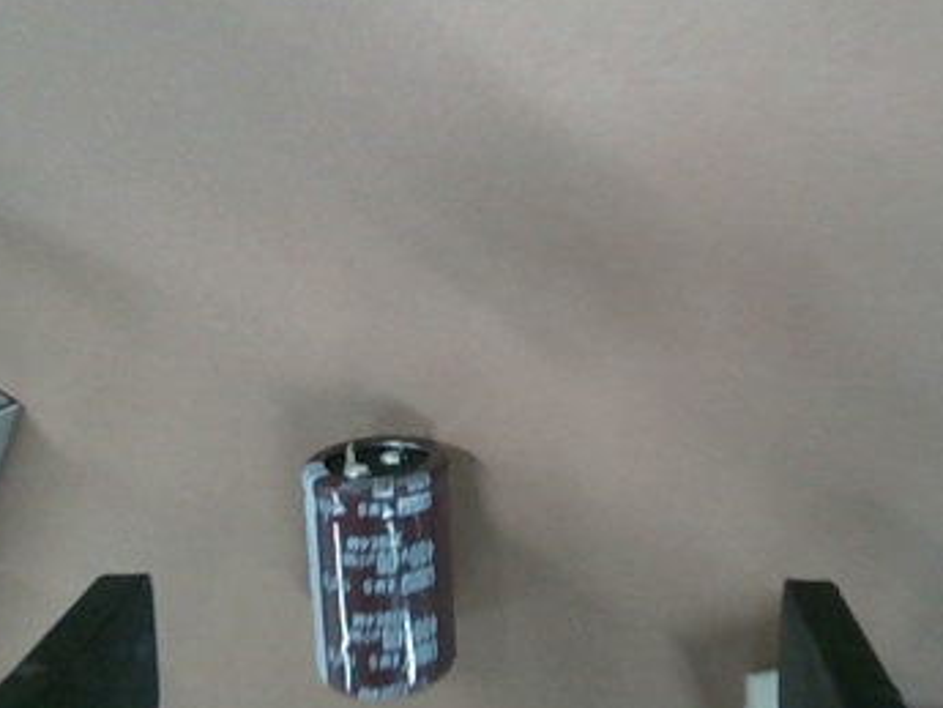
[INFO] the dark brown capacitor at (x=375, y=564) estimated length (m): 0.05
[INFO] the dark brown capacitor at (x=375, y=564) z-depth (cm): 21
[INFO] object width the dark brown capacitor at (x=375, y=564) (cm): 3
